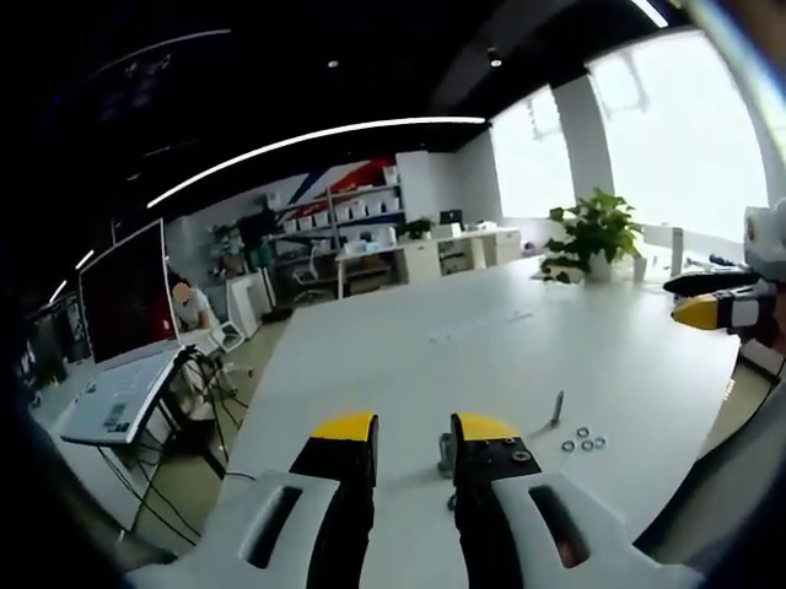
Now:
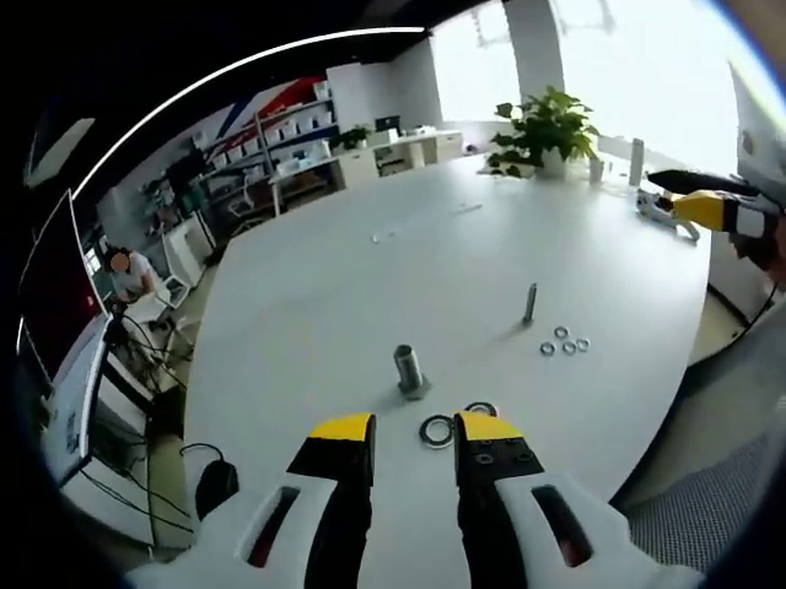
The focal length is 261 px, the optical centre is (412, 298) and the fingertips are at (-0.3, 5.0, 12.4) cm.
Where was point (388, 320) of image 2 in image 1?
[435, 412]
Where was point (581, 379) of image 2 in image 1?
[594, 471]
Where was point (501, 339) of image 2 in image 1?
[530, 436]
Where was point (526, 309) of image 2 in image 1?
[554, 413]
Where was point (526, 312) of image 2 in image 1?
[553, 415]
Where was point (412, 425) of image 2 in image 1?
[444, 497]
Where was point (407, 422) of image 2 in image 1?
[440, 495]
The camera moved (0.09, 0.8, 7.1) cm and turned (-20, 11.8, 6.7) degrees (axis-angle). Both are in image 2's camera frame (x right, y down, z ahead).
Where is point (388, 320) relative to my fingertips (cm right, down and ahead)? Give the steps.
Match in image 1: (435, 412)
Lens distortion: small
With the camera's turn undone = (435, 412) rotated by (20, -11.8, -6.7) degrees = (388, 314)
Disparity in y = 314 − 320 = -6 px, too small to triangulate
Depth by eye ≈ 36.5 cm
Right of the camera = (x − centre x) × depth / focal length = (388 − 412) × 36.5 / 261 = -3.4 cm
Down from the camera = (y − centre y) × depth / focal length = (320 − 298) × 36.5 / 261 = 3.1 cm
Offset = (right, down, depth) − fingertips = (-3.4, 3.1, 36.5) − (-0.3, 5.0, 12.4) = (-3.1, -1.9, 24.1) cm
Between the fingers? no
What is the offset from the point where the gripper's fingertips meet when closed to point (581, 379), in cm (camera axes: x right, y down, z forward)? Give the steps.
Match in image 1: (594, 471)
Lens distortion: too large to triangulate
Depth by eye ≈ 23.7 cm
Right of the camera ≈ 19.0 cm
Down from the camera ≈ 9.1 cm
Offset = (right, down, depth) − fingertips = (19.0, 9.1, 23.7) − (-0.3, 5.0, 12.4) = (19.3, 4.1, 11.3) cm
Between the fingers? no
